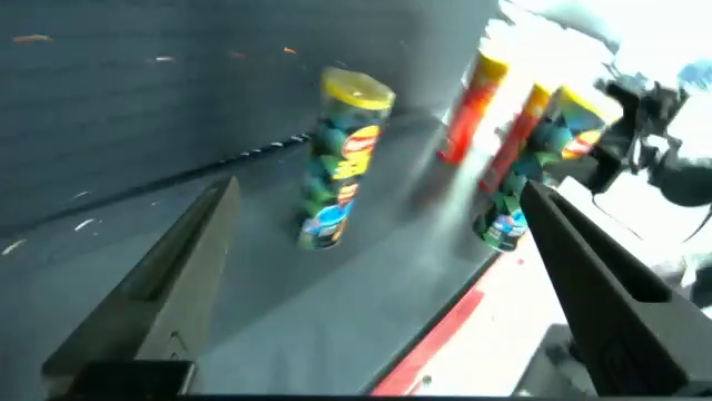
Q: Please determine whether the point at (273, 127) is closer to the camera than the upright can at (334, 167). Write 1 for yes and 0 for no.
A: 0
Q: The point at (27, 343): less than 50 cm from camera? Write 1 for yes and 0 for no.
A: 1
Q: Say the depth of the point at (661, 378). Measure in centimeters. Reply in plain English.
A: Looks like 6.8 cm.
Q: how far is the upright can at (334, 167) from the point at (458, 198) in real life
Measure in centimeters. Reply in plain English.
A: Approximately 31.7 cm.
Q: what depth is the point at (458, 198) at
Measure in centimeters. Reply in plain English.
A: I'd say 61.9 cm.
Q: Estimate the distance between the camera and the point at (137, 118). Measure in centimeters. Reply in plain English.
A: The depth is 34.4 cm.
